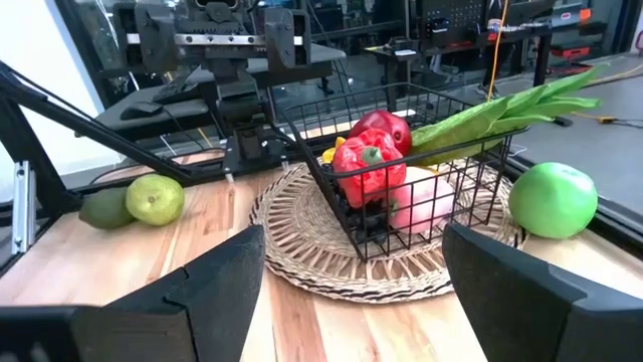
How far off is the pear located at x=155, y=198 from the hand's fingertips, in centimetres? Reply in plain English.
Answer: From the fingertips, the distance to the pear located at x=155, y=198 comes to 44.5 centimetres.
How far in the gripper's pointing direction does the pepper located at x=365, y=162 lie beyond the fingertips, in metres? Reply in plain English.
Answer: Projected onto the approach axis, the distance from the fingertips to the pepper located at x=365, y=162 comes to 0.205 metres.
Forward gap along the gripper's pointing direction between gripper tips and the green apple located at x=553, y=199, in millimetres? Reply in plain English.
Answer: The approach-axis offset between the TCP and the green apple located at x=553, y=199 is 210 millimetres.
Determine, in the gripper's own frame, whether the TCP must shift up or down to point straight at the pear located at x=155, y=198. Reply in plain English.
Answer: To aim directly at the pear located at x=155, y=198, the end effector must shift, in its own frame, down.
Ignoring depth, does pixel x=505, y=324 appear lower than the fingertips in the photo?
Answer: Yes.
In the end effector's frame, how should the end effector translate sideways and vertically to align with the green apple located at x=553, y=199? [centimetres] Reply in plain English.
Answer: In the gripper frame, pointing the fingers straight at the green apple located at x=553, y=199 calls for a shift of 22.2 centimetres right and 8.0 centimetres down.
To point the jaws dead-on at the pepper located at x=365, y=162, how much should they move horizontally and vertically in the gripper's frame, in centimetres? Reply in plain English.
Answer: The alignment correction needed for the pepper located at x=365, y=162 in the gripper's own frame is 2.5 centimetres right and 3.8 centimetres down.
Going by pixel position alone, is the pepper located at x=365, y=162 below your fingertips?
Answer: No.
